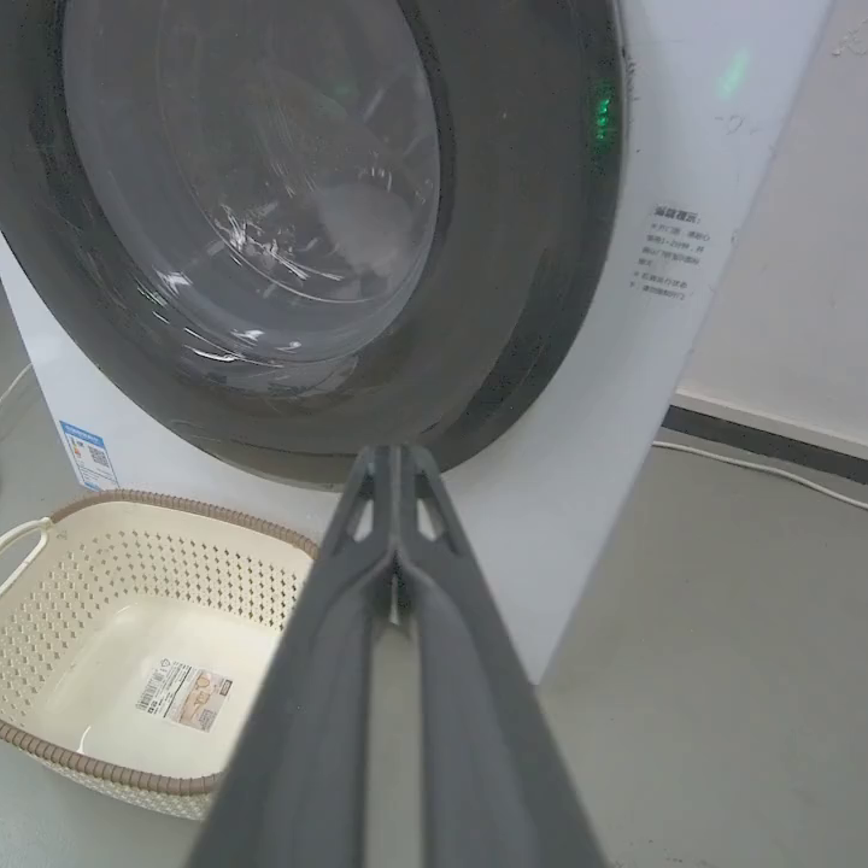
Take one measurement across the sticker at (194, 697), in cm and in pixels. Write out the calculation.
Physical size ≈ 7.9 cm
Endpoints: (149, 681), (220, 706)
Apparent size = √((220 − 149)² + (706 − 681)²) = 75 px
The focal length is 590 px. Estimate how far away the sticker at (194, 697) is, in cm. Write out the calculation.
Distance = focal length × physical size ÷ apparent size = 590 × 7.9 ÷ 75 = 62.1 cm
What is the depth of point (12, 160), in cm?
44.4
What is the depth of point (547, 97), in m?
0.255
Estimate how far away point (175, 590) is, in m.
0.648
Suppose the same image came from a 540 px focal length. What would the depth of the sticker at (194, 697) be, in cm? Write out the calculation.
Distance = focal length × physical size ÷ apparent size = 540 × 7.9 ÷ 75 = 56.9 cm
